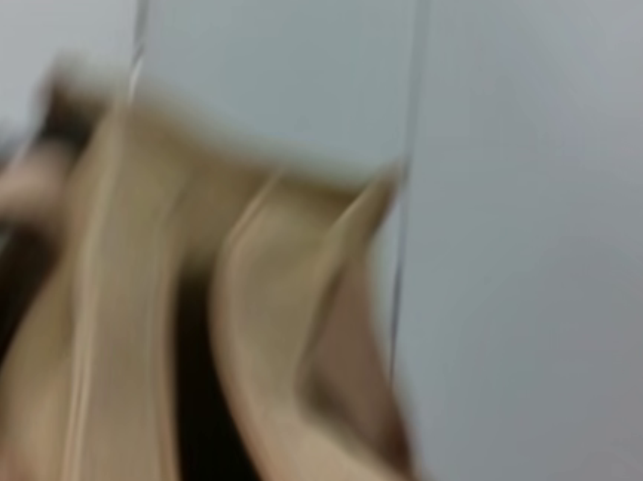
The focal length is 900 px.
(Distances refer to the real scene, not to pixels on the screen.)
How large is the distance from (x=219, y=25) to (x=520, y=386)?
49.9 centimetres

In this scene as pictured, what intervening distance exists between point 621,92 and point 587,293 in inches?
5.50

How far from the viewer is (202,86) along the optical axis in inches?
37.23

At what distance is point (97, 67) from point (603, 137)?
60.4cm

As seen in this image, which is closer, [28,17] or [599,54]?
[599,54]

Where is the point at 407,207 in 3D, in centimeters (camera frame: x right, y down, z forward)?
(7.1, -2.7, 73.4)

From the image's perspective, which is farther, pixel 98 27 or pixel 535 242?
pixel 98 27

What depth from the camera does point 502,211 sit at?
2.207ft

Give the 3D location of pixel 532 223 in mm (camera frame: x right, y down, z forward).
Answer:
(154, -12, 653)

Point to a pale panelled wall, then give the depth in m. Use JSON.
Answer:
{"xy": [596, 144], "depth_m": 0.623}

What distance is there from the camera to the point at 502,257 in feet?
2.198

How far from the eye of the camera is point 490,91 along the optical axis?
0.688 metres

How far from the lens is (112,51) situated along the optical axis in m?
1.017

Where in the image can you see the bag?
[150, 368]

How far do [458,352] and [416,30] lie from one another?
0.880ft

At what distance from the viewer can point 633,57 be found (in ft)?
1.998

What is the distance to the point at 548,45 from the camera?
0.655 m

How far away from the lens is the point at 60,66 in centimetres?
98.1
